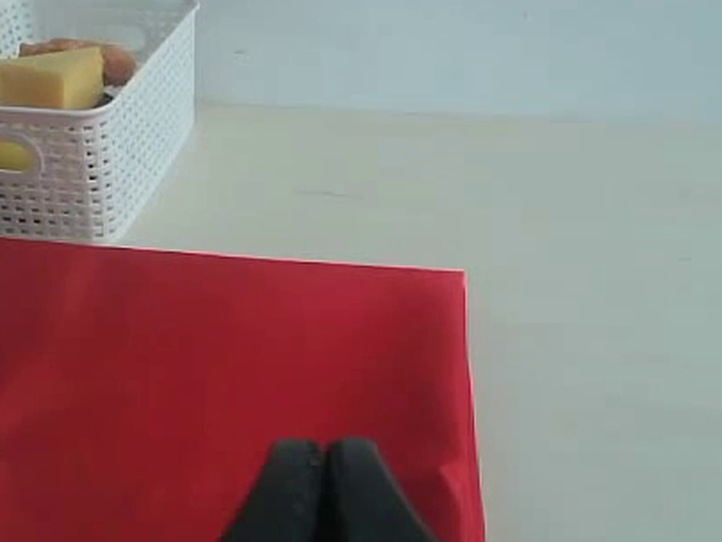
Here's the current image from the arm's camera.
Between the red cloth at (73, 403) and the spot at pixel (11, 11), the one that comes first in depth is the red cloth at (73, 403).
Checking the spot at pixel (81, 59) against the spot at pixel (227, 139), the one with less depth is the spot at pixel (81, 59).
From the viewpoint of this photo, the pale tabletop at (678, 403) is forty-one centimetres away.
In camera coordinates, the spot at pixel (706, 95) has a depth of sixty-six centimetres.
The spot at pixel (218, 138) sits sixty-three centimetres from the camera.
